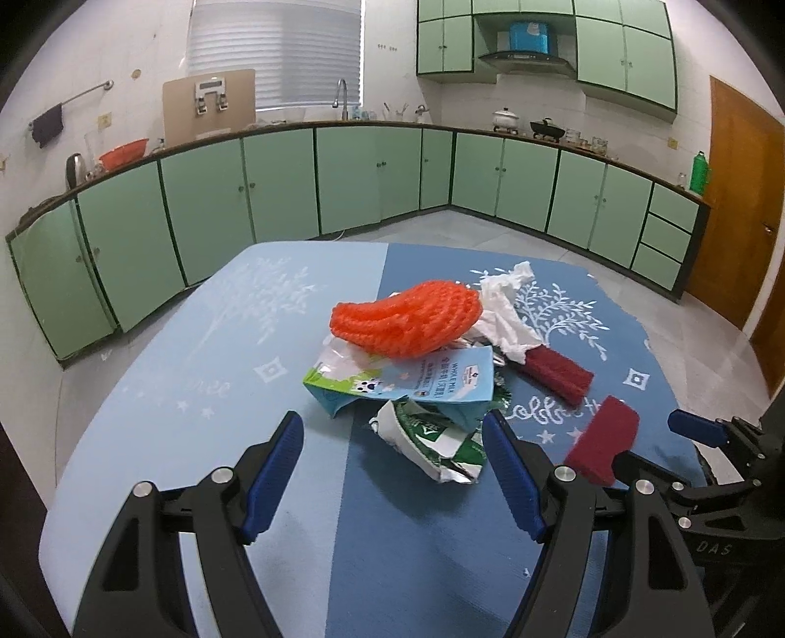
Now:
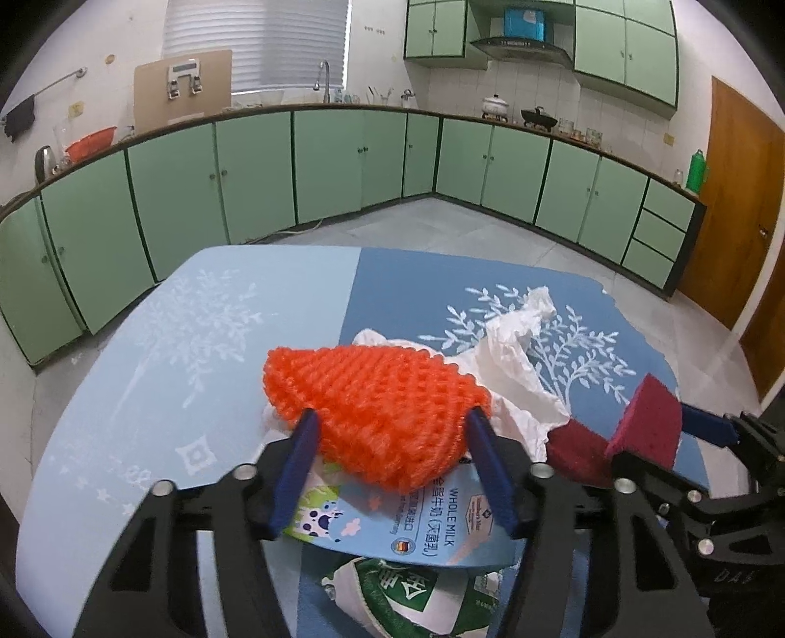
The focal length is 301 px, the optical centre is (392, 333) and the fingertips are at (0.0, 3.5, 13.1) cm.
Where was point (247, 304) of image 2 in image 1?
[301, 280]
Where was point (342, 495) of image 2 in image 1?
[383, 374]
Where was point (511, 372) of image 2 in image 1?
[496, 308]
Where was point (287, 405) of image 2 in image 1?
[348, 333]
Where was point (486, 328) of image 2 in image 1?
[481, 284]
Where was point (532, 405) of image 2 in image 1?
[512, 329]
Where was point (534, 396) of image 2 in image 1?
[513, 324]
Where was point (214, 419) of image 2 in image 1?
[284, 348]
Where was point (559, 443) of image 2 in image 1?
[535, 358]
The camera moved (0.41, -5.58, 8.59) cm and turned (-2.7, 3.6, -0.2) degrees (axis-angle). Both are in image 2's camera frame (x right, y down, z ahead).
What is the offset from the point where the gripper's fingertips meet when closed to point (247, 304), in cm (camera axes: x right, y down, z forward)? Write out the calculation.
In image 1: (301, 280)
Lens distortion: small
Corrected for the turn = (301, 280) rotated by (2.7, -3.6, 0.2) degrees = (279, 264)
Disparity in y = 264 - 304 = -40 px
Pixels from centre = 264 - 333 = -69 px
Depth = (focal length × move down - pixels from centre × move ahead) / disparity = (301 × (-5.58) - (-69) × 8.59) / (-40) = (-1679.58 - (-592.71)) / (-40) = -1086.87 / (-40) = 27.2 cm
Right of the camera ≈ -14.4 cm
Down from the camera ≈ -3.0 cm
From the fingertips = (right, down, depth) - fingertips = (-14.4, -3.0, 27.2) - (0.0, 3.5, 13.1) = (-14.4, -6.5, 14.1) cm
Between the fingers? no
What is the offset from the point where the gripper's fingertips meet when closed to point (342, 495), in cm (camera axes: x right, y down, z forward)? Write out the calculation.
In image 1: (383, 374)
Lens distortion: too large to triangulate
Depth by eye ≈ 11.4 cm
Right of the camera ≈ -2.1 cm
Down from the camera ≈ 6.9 cm
From the fingertips = (right, down, depth) - fingertips = (-2.1, 6.9, 11.4) - (0.0, 3.5, 13.1) = (-2.1, 3.4, -1.7) cm
Between the fingers? no
